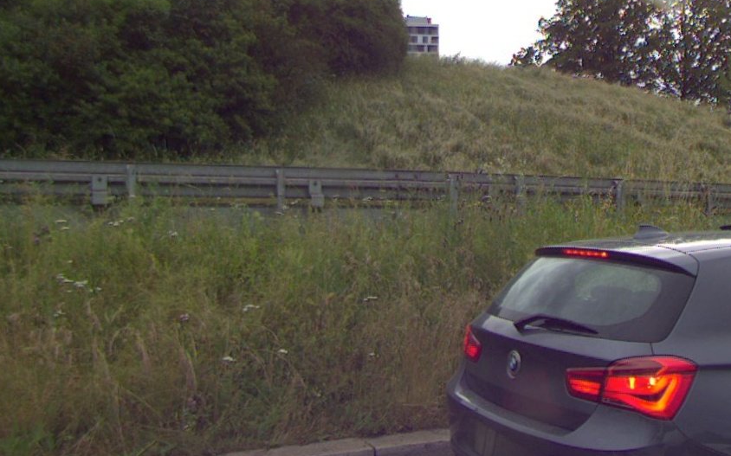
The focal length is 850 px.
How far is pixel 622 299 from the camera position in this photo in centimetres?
320

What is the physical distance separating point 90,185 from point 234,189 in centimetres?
128

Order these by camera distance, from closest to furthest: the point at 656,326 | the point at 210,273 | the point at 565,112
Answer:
the point at 656,326 → the point at 210,273 → the point at 565,112

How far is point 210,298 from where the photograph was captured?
6.72 metres

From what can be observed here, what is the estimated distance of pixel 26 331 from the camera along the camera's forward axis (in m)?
5.11

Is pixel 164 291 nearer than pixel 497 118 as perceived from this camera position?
Yes

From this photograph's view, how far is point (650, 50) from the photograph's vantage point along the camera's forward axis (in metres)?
49.8

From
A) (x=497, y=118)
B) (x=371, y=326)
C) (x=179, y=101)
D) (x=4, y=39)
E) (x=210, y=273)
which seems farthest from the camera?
(x=497, y=118)

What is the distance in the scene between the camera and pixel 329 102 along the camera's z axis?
1157 inches

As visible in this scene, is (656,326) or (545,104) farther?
(545,104)

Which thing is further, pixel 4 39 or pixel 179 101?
pixel 179 101

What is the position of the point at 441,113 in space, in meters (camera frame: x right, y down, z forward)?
(2.70, -3.86, 29.77)

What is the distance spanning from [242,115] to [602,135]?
1381 centimetres

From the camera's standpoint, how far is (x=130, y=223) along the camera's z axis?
7525 millimetres

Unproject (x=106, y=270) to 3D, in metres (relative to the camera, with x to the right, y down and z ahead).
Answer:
(-1.93, 0.31, 6.75)

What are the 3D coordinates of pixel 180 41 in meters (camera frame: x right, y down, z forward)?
(-5.05, -4.98, 24.50)

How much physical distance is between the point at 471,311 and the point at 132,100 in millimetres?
20412

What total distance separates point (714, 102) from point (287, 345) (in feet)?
148

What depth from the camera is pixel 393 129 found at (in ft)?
91.7

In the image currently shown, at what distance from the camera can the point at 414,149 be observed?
25.8 metres

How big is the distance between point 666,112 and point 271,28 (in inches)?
784

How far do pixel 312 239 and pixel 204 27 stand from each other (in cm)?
1959

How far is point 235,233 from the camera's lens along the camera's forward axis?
26.4 ft
